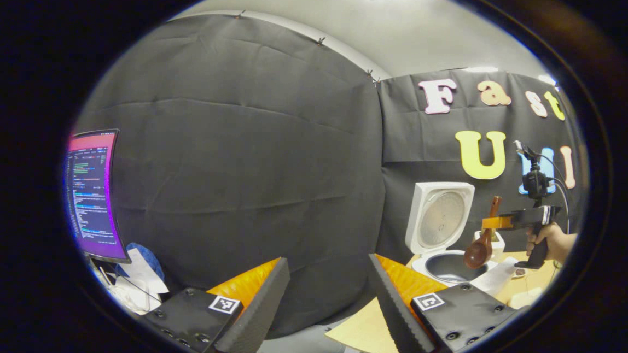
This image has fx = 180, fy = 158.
less depth (the open rice cooker located at (443, 264) vs the spot at pixel (268, 237))	the open rice cooker located at (443, 264)
measured depth of the spot at pixel (428, 192)	14.6 in
how much farther the spot at pixel (297, 195) is than the spot at pixel (446, 204)	13.0 in
the spot at pixel (214, 98) depth value	18.5 in
